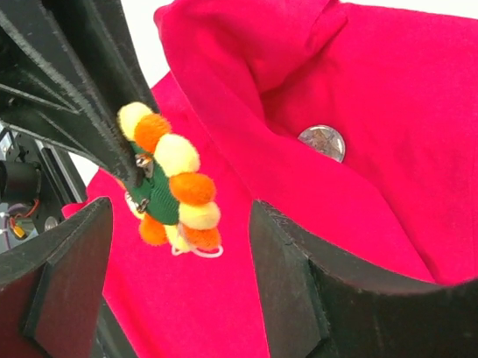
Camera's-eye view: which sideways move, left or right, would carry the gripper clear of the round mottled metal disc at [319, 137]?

Left.

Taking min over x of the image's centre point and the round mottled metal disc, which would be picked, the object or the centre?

The centre.

